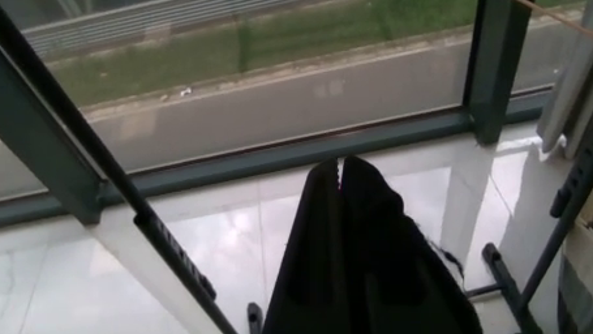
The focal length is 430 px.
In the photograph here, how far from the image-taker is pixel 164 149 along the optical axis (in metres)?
1.617

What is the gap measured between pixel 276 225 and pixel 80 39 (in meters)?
0.834

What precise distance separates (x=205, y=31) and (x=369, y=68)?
0.555 metres

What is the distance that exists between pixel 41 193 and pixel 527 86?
189.6 cm

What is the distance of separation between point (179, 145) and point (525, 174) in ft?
4.075

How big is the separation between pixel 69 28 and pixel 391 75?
1.024 meters

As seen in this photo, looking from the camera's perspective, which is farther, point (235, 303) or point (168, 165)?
point (168, 165)

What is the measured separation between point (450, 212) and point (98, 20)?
123.0cm

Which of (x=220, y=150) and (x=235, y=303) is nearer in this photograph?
(x=235, y=303)

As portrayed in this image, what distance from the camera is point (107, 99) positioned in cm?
143.7

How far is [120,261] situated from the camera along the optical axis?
147.3cm

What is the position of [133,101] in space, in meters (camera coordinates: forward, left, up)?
(1.454, 0.550, 0.219)

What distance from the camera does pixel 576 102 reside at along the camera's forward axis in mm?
1350

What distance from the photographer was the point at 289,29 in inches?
53.00

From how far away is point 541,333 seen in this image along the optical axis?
1084 millimetres

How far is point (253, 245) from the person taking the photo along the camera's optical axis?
1435mm

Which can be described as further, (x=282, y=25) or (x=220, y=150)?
(x=220, y=150)

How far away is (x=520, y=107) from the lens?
1.596m

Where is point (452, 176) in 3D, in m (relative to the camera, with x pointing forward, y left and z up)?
(1.500, -0.547, -0.036)

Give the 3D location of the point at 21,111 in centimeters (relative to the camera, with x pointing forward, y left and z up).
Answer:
(129.4, 82.6, 16.5)

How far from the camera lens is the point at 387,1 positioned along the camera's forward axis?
1323 mm
